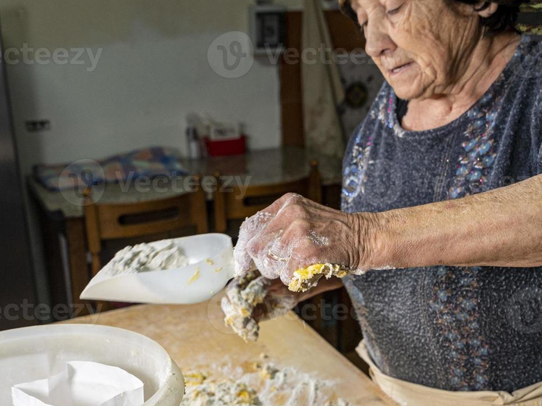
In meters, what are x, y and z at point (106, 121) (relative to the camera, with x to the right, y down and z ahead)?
(-0.85, -0.42, 3.34)

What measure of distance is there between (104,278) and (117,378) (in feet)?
0.50

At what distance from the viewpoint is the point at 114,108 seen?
3.35 metres

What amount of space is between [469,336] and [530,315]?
4.3 inches

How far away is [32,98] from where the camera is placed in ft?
10.4

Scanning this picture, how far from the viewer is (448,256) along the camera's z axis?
833 mm

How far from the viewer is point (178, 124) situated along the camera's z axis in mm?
3527

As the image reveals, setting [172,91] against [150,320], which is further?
[172,91]

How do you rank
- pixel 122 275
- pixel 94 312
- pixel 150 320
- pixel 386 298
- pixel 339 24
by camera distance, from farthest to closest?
pixel 339 24 → pixel 94 312 → pixel 150 320 → pixel 386 298 → pixel 122 275

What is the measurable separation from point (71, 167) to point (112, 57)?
604 millimetres

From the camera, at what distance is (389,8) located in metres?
1.15

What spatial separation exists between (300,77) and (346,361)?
104 inches

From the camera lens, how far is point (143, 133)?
11.3ft

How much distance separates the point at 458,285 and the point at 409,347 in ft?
0.57

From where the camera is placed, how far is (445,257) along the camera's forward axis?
2.74ft

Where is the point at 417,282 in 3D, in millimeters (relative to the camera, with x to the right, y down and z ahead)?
(270, 146, 1185)

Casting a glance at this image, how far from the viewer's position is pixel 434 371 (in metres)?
1.22

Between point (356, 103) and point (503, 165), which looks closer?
point (503, 165)

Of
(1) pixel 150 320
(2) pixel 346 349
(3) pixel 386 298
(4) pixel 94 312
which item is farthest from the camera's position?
(2) pixel 346 349

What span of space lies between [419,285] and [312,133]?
2.60 metres

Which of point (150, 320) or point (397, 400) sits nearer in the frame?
point (397, 400)

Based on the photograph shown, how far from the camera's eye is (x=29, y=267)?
2808mm

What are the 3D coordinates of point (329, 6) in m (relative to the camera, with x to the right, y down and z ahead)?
(0.34, -1.14, 3.73)
